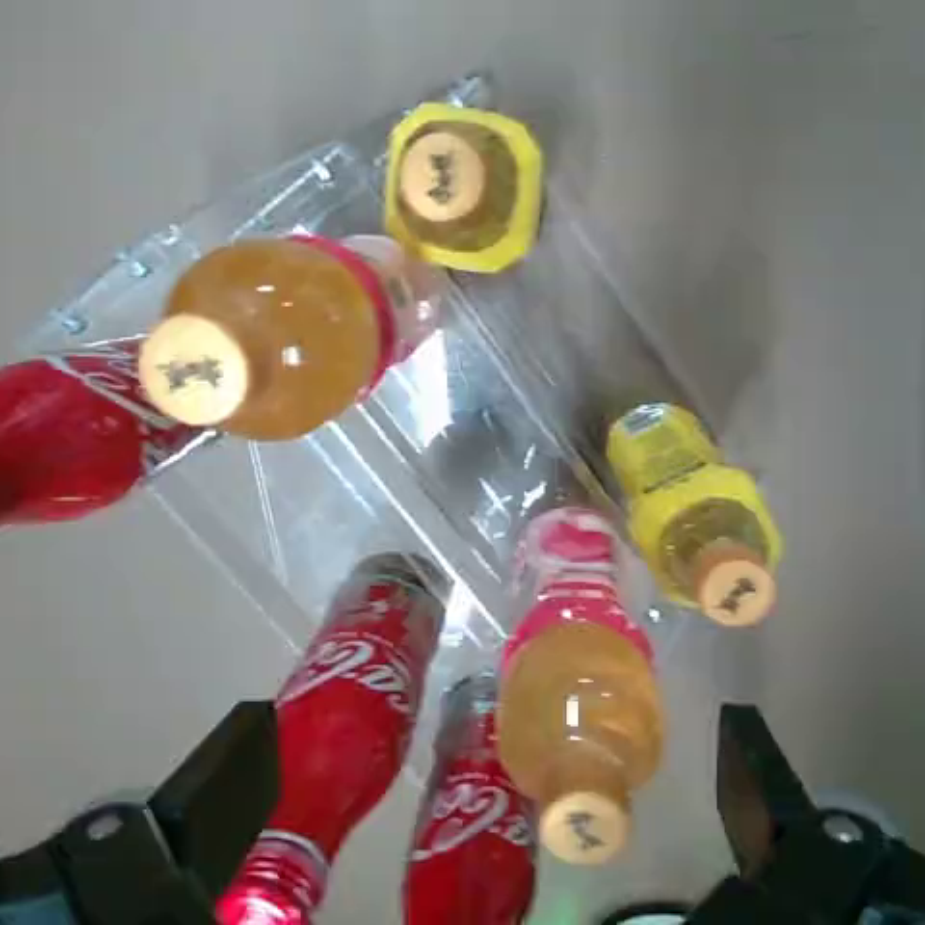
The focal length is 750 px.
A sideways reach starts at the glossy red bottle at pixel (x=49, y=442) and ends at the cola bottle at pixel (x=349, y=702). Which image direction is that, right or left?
right
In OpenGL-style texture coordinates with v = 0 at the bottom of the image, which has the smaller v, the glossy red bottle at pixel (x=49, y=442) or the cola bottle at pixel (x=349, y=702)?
the cola bottle
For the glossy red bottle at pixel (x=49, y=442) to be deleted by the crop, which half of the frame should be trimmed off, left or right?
left
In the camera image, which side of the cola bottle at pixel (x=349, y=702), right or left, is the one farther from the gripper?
left
